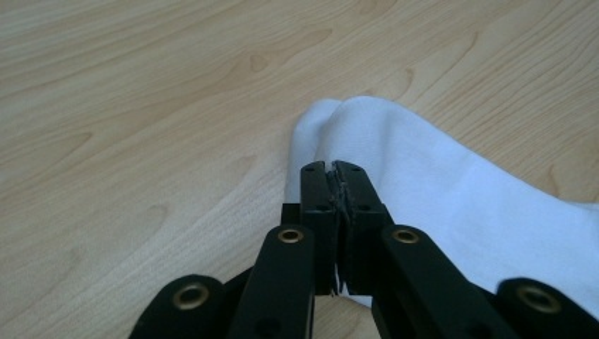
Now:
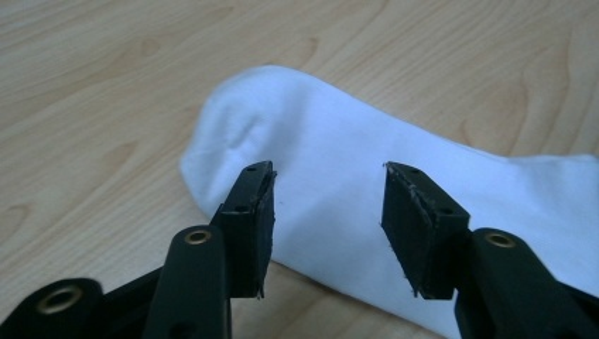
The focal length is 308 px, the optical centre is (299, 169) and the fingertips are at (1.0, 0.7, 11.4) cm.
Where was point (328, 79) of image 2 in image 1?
[423, 113]
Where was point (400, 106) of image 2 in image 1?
[492, 146]
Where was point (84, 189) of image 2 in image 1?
[213, 197]
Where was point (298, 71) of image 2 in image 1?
[394, 102]
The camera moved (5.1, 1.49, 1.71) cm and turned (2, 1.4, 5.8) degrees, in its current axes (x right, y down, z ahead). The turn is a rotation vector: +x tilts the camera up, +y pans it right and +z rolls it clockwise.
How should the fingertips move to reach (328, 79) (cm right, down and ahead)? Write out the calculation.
Match in image 1: (423, 113)
Lens distortion: small
Without the rotation = (423, 113) rotated by (-2, -1.4, -5.8) degrees = (408, 113)
Shift in x = 408 − 328 = 80 px
Pixels from centre = 408 − 299 = 109 px
Depth = (focal length × move right − pixels from centre × move ahead) ÷ shift = (308 × 5.1 − 109 × 1.71) ÷ 80 = (1570.8 − 186.39) ÷ 80 = 1384.41 ÷ 80 = 17.3 cm
Right of the camera = (x − centre x) × depth ÷ focal length = (328 − 299) × 17.3 ÷ 308 = 1.6 cm
Down from the camera = (y − centre y) × depth ÷ focal length = (79 − 169) × 17.3 ÷ 308 = -5.1 cm
Offset = (right, down, depth) − fingertips = (1.6, -5.1, 17.3) − (1.0, 0.7, 11.4) = (0.6, -5.8, 5.9) cm
Between the fingers? no
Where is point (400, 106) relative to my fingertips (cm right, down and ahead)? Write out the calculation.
Match in image 1: (492, 146)
Lens distortion: small
Without the rotation = (492, 146) rotated by (-2, -1.4, -5.8) degrees = (478, 138)
Shift in x = 478 − 400 = 78 px
Pixels from centre = 478 − 299 = 179 px
Depth = (focal length × move right − pixels from centre × move ahead) ÷ shift = (308 × 5.1 − 179 × 1.71) ÷ 78 = (1570.8 − 306.09) ÷ 78 = 1264.71 ÷ 78 = 16.2 cm
Right of the camera = (x − centre x) × depth ÷ focal length = (400 − 299) × 16.2 ÷ 308 = 5.3 cm
Down from the camera = (y − centre y) × depth ÷ focal length = (106 − 169) × 16.2 ÷ 308 = -3.3 cm
Offset = (right, down, depth) − fingertips = (5.3, -3.3, 16.2) − (1.0, 0.7, 11.4) = (4.3, -4.0, 4.8) cm
Between the fingers? no
